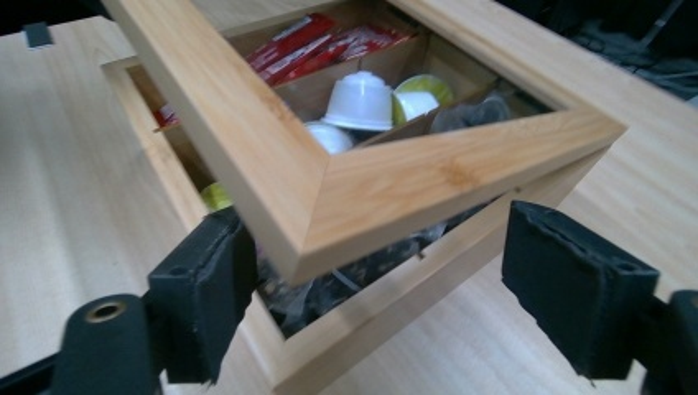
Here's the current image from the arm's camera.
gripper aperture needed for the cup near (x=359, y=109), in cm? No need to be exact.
Approximately 4 cm.
